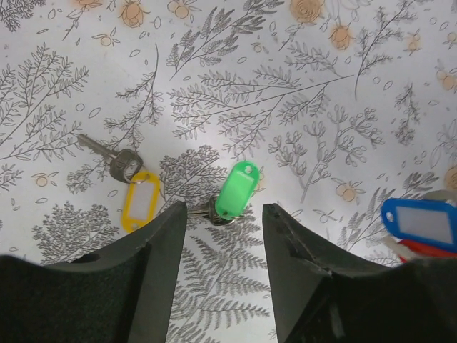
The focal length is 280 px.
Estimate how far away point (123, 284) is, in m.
0.062
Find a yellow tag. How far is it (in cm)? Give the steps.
Pixel: (138, 211)
Opposite edges: (126, 198), (155, 206)
Apparent size = √((155 - 126)² + (206 - 198)²) = 30 px
Actual size ≈ 2.2 cm
Distance = focal length · actual size / apparent size = 280 · 2.2 / 30 = 20.5 cm
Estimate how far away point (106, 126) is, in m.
0.211
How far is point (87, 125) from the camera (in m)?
0.210
